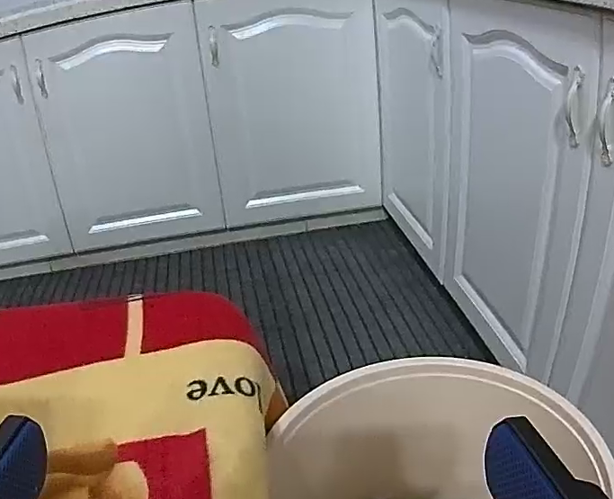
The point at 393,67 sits 1.33 metres from the camera.
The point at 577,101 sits 0.64 metres from the camera.
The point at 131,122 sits 1.39 metres from the camera.
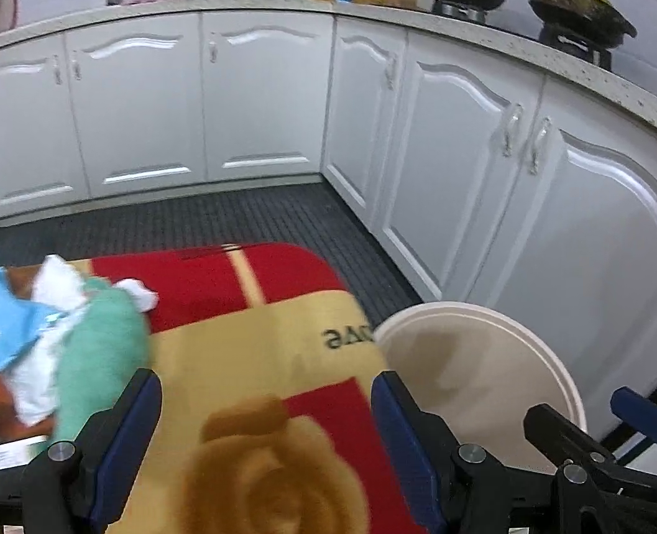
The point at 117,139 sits 1.14 metres from the camera.
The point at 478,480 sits 0.07 metres from the camera.
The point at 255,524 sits 0.17 metres from the camera.
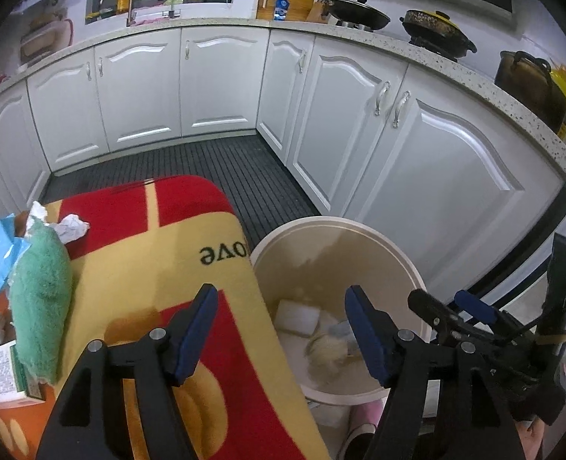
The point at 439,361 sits 0.06 metres from the camera.
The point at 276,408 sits 0.12 metres from the camera.
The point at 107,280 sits 0.15 metres from the camera.
